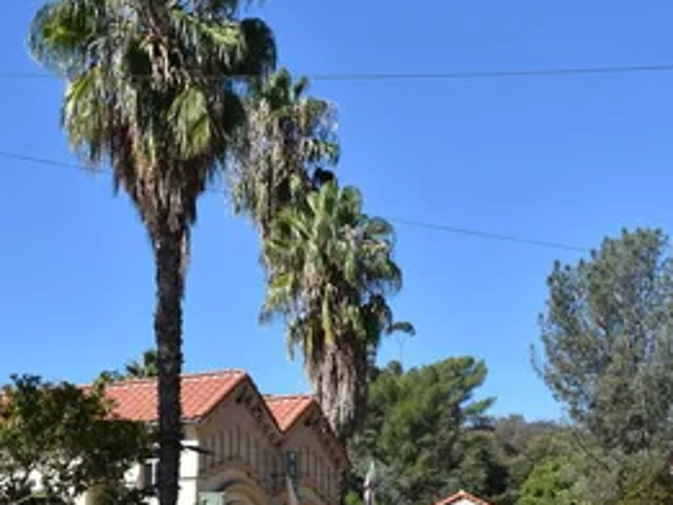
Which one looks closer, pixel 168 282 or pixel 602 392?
pixel 168 282

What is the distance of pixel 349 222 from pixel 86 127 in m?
13.4

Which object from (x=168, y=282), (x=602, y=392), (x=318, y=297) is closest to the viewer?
(x=168, y=282)

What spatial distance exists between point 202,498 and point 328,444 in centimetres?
834

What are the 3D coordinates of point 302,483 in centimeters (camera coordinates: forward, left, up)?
(3934, 90, -618)

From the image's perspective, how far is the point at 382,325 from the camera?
37997 millimetres

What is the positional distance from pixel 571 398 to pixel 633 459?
4.54m

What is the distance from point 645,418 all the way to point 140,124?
46803 millimetres

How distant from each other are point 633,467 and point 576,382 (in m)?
5.07

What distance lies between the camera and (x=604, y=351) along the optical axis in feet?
225

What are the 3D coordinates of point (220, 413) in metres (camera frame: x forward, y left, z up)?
(35.32, 2.78, -3.86)

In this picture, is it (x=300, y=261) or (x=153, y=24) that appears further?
(x=300, y=261)

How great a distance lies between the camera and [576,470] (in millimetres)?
68609

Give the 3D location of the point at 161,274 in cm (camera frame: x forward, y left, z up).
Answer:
(2518, 297, -38)

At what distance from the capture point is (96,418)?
26.6 m

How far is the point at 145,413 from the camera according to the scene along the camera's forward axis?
35.8 meters

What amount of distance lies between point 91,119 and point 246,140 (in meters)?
14.1

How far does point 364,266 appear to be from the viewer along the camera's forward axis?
3759cm

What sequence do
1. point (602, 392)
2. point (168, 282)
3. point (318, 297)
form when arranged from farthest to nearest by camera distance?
point (602, 392) > point (318, 297) > point (168, 282)

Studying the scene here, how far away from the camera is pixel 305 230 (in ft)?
122

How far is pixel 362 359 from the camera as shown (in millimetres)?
37414

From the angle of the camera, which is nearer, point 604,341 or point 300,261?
point 300,261

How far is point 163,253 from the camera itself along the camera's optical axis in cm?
2521
